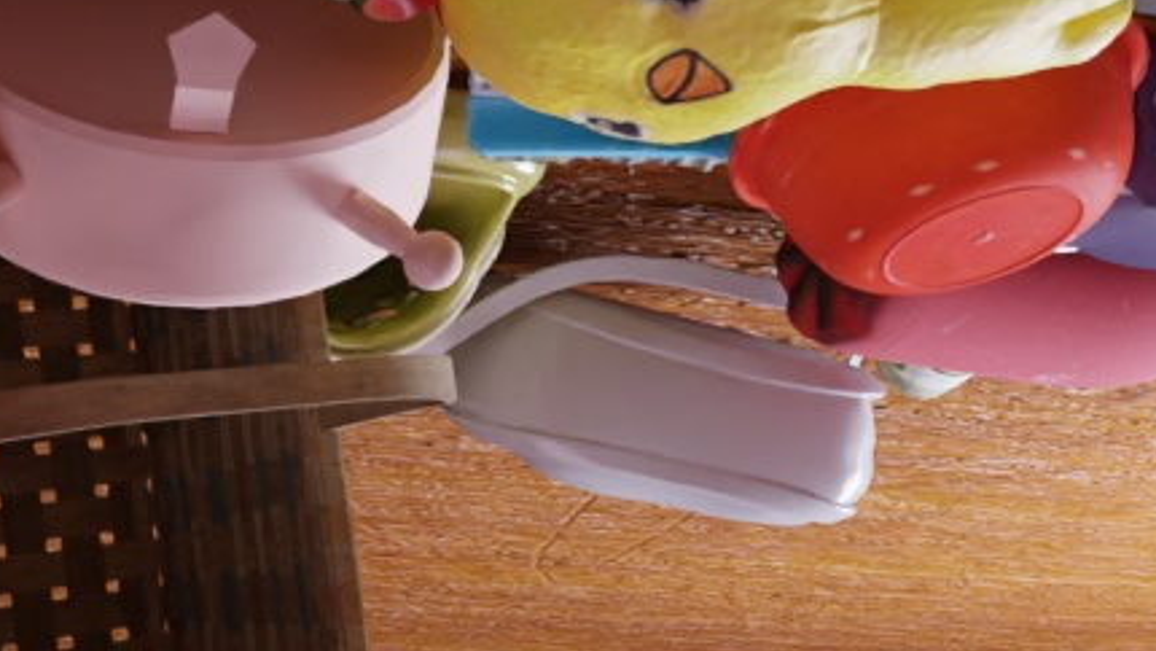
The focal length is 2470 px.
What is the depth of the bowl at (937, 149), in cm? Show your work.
Endpoints: (728, 167), (1144, 66)
Physical span ≈ 12.6 cm
Apparent span = √((1144 - 728)² + (167 - 66)²) = 428 px
Distance from the camera = focal length · physical span / apparent span = 2470 · 12.6 / 428 = 72.7 cm
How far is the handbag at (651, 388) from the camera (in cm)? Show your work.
Endpoints: (421, 346), (877, 437)
Physical span ≈ 19.2 cm
Apparent span = √((877 - 421)² + (437 - 346)²) = 465 px
Distance from the camera = focal length · physical span / apparent span = 2470 · 19.2 / 465 = 102.0 cm
